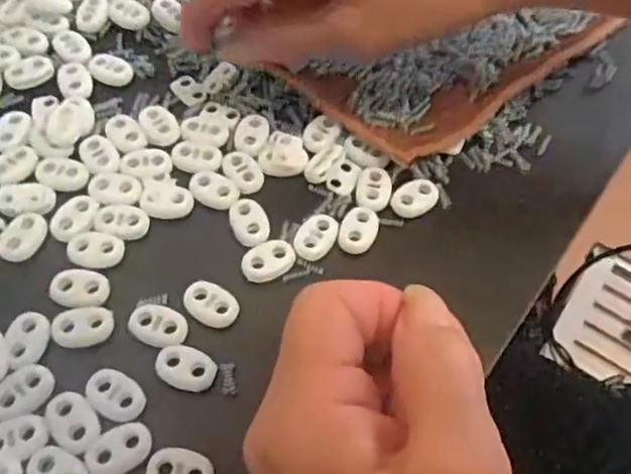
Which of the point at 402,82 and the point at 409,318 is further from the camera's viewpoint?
the point at 402,82

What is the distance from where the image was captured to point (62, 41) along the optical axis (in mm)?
335

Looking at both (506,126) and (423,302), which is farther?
(506,126)

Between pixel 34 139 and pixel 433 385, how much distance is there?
22.0 centimetres

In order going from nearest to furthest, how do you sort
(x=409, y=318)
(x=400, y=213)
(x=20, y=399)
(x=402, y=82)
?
(x=409, y=318), (x=20, y=399), (x=400, y=213), (x=402, y=82)

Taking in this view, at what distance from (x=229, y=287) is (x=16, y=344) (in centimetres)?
8.1

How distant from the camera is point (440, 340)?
0.18 metres

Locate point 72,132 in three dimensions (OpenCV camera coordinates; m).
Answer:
(-0.111, -0.047, 0.300)

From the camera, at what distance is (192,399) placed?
0.789 ft

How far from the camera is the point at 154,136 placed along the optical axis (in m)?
0.30

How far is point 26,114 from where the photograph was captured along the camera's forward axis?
1.009 ft

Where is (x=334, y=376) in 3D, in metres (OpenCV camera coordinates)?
(0.005, 0.037, 0.173)

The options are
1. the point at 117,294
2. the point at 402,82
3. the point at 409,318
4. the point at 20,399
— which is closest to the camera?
the point at 409,318

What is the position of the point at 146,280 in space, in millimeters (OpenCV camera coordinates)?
(-68, 18, 265)

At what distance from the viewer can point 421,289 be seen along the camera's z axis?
19.8 centimetres

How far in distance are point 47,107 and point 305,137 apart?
0.410 ft

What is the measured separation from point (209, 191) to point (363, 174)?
6.9 centimetres

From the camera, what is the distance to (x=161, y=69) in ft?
1.09

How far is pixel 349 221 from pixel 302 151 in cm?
4.2

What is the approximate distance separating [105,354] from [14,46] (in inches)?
7.00

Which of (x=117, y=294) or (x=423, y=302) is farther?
(x=117, y=294)

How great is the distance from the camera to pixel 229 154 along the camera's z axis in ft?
0.98

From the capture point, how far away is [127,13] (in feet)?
1.13
